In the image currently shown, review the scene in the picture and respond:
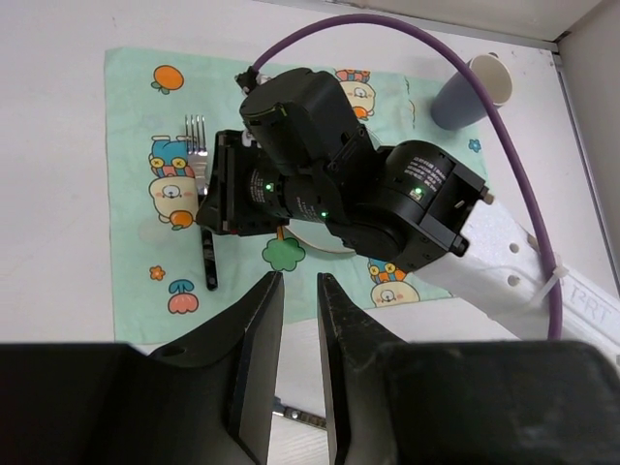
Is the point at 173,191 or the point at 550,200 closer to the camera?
the point at 173,191

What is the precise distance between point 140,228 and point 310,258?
8.10 inches

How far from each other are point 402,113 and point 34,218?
1.673ft

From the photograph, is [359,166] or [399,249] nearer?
[399,249]

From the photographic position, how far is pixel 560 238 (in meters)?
0.659

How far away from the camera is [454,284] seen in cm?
26.8

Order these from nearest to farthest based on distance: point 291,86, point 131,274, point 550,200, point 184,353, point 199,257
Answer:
point 184,353, point 291,86, point 131,274, point 199,257, point 550,200

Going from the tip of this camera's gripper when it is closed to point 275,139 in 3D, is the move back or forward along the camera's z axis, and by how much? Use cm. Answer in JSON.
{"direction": "forward", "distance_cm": 11.0}

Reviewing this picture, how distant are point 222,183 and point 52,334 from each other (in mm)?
234

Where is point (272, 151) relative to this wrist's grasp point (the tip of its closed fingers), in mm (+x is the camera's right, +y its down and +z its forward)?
(-23, -78, 121)

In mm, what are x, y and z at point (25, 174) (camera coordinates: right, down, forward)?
(-308, -68, 402)

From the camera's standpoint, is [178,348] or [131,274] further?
[131,274]

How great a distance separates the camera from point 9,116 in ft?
1.341

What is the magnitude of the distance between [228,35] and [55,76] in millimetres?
222

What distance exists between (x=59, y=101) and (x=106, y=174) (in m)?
0.100

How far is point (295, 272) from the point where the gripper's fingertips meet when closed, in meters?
0.333

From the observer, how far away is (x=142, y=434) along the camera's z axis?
38 mm

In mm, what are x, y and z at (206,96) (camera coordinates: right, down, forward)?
(-138, -185, 492)

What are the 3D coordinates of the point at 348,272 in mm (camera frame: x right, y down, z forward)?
(47, 46, 505)

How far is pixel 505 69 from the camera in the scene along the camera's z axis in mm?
551

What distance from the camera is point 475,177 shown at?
26.0cm

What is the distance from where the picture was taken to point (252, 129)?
10.34 inches

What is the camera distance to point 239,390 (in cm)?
6.7

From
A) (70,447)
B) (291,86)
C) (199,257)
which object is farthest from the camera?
(199,257)

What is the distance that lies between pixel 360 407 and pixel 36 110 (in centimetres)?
51.1

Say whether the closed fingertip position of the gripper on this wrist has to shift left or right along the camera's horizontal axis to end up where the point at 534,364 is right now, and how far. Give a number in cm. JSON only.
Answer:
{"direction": "right", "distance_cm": 2.5}

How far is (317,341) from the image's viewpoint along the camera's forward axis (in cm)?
47.1
